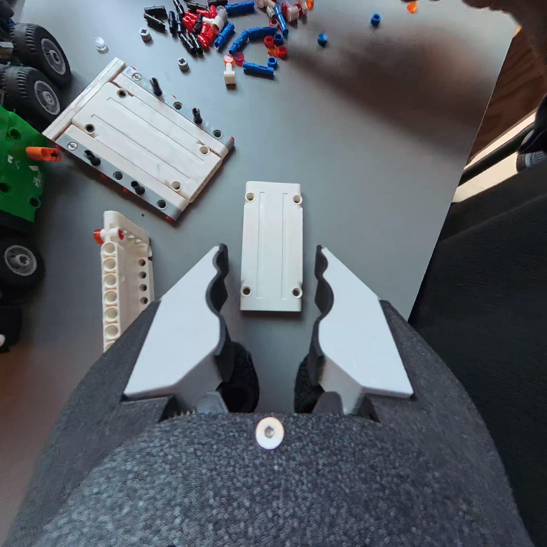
Between the point at <377, 371> and the point at <499, 353>, the one that lies farther from the camera is the point at <499, 353>.
The distance from the camera to the point at <283, 166> is 17.1 cm.
Along the camera's viewing axis, the point at <301, 65> is 18.6 cm out.
The distance between the lens and the point at <369, 173> is 17.5 cm.
The depth at the point at <228, 38> is 18.6 cm.
